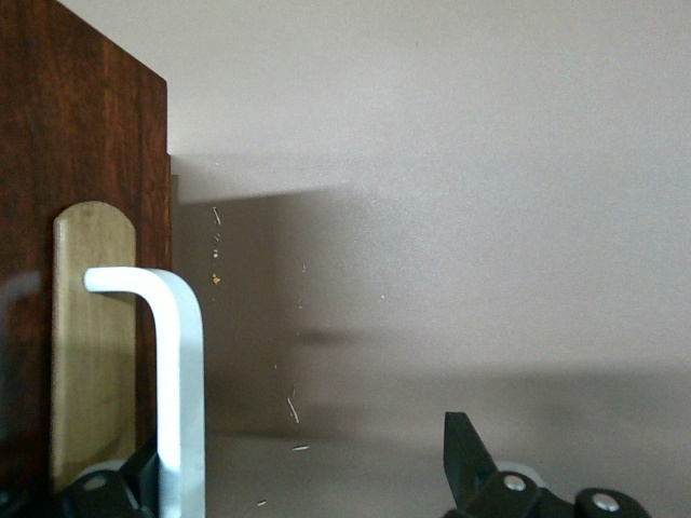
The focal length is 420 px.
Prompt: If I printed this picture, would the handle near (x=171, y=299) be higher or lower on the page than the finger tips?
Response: Higher.

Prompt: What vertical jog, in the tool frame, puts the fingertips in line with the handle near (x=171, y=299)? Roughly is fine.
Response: 56 mm up.

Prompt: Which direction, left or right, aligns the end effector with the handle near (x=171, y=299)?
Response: Left.

